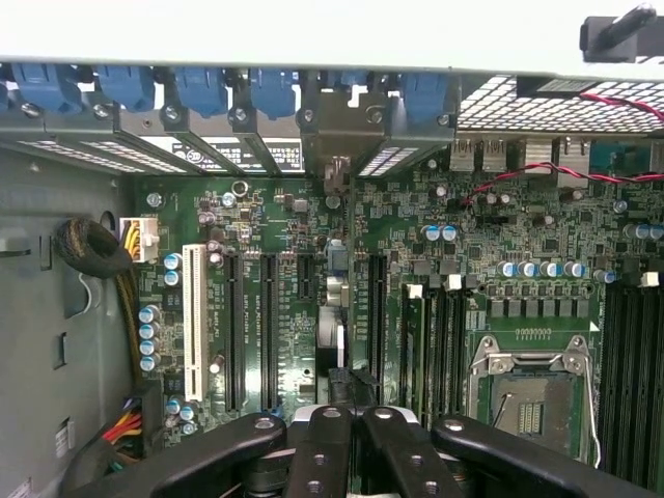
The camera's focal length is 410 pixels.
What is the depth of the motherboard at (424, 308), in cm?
24.0
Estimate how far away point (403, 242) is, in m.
0.24
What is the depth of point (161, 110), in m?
0.12
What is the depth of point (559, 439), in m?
0.25
